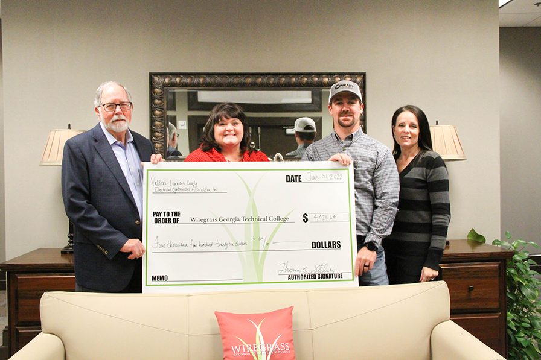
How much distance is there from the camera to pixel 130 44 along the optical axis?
2.82 meters

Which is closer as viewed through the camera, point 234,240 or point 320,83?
point 234,240

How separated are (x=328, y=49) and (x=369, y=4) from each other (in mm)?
494

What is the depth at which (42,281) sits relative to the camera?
2293mm

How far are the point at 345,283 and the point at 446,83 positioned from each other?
2122mm

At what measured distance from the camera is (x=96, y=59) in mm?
2805

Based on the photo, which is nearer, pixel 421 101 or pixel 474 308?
pixel 474 308

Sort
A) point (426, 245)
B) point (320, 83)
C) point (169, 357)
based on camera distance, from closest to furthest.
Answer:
point (169, 357), point (426, 245), point (320, 83)

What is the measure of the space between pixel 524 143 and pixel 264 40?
11.5 ft

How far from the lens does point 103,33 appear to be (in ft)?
9.20

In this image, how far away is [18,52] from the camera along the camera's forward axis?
275 cm

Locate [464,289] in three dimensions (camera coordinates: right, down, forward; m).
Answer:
(1.31, 0.74, 2.42)

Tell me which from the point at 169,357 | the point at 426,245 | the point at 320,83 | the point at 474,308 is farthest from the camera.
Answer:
the point at 320,83

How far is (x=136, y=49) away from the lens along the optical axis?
2.82m

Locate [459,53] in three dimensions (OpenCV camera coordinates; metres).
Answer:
(1.57, -1.05, 2.97)

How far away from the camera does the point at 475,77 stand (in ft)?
9.77

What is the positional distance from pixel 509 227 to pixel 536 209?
387 mm

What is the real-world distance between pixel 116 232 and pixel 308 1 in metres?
2.35

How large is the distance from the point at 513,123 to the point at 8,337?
5294mm

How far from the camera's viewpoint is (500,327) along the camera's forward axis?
2.43 m

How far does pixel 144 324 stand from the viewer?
4.98ft

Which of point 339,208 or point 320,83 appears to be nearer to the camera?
point 339,208

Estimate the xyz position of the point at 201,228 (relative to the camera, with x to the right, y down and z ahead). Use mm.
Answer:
(-320, 224, 1662)
